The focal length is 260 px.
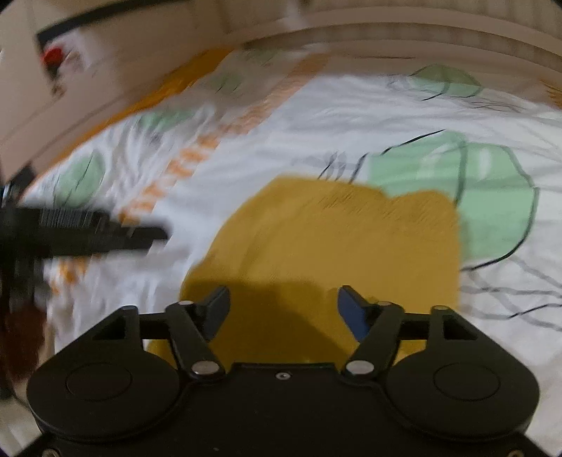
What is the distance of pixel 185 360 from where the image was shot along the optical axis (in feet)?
0.189

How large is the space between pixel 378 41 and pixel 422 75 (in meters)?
0.334

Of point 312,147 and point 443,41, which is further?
point 443,41

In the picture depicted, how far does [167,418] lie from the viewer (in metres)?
0.037

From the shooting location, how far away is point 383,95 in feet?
1.626

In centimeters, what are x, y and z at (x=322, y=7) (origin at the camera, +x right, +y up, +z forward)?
(14.9, 86.3, 74.2)

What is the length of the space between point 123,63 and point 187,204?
76.2 centimetres

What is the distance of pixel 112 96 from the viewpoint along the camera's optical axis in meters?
0.649

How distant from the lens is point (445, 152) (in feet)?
0.912

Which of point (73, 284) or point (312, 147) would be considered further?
point (312, 147)

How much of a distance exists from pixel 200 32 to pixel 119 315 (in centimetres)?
121.8

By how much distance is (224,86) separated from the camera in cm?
66.5

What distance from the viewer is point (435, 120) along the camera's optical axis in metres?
0.349

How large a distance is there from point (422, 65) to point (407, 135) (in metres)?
0.510

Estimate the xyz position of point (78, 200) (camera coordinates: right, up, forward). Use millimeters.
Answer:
(-396, 55, 387)

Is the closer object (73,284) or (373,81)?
(73,284)

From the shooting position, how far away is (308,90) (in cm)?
59.5

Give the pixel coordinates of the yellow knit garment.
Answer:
[334, 238]
